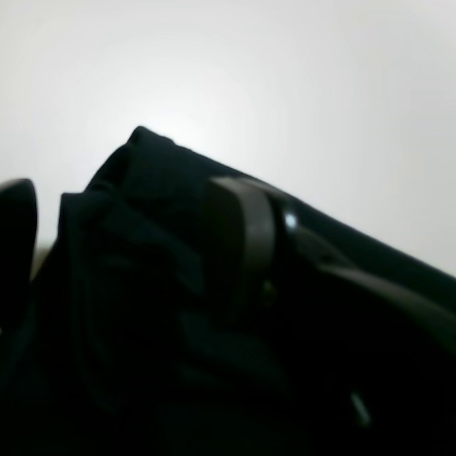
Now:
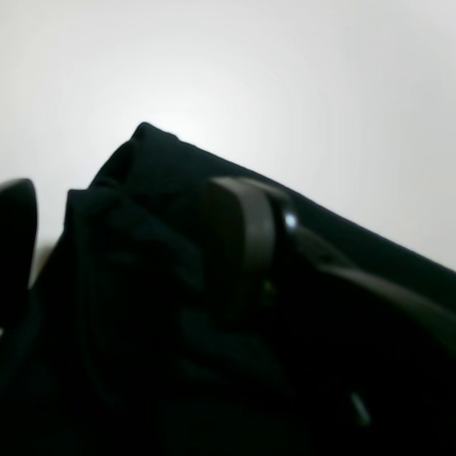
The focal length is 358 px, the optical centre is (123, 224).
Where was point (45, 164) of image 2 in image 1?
[43, 164]
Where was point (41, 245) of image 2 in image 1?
[40, 246]
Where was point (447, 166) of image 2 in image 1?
[442, 168]
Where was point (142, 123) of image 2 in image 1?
[138, 127]
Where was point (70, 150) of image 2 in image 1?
[68, 150]
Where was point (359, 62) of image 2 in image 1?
[356, 64]
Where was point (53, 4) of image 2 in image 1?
[51, 5]
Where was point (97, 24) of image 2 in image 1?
[95, 25]
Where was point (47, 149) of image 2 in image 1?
[45, 150]
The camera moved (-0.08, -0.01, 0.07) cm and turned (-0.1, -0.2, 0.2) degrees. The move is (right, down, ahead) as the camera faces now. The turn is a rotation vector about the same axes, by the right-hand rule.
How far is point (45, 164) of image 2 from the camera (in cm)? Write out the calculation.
In image 1: (43, 164)
Lens distortion: small
With the camera's turn undone = (43, 164) rotated by (0.1, 0.2, -0.2) degrees = (44, 164)
Parallax in x = 44 - 45 = -1 px, too small to triangulate
Depth by eye ≈ 17.9 cm
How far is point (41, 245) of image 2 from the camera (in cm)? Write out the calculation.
In image 1: (40, 246)
Lens distortion: small
With the camera's turn undone = (40, 246) rotated by (0.1, 0.2, -0.2) degrees = (41, 246)
Parallax in y = 246 - 245 = 1 px, too small to triangulate
Depth by eye ≈ 15.4 cm
